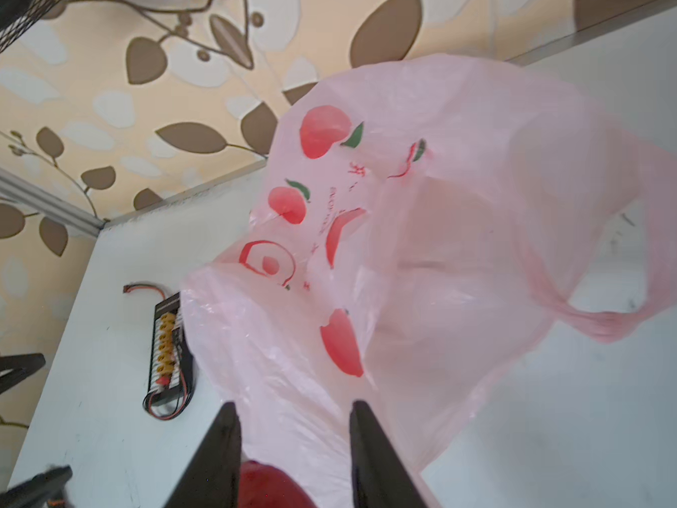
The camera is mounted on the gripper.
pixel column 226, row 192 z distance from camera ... 0.56 m
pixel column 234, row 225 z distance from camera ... 0.52 m
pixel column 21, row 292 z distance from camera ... 0.65 m
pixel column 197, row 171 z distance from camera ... 0.60 m
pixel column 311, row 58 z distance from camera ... 0.42 m
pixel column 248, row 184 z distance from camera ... 0.54 m
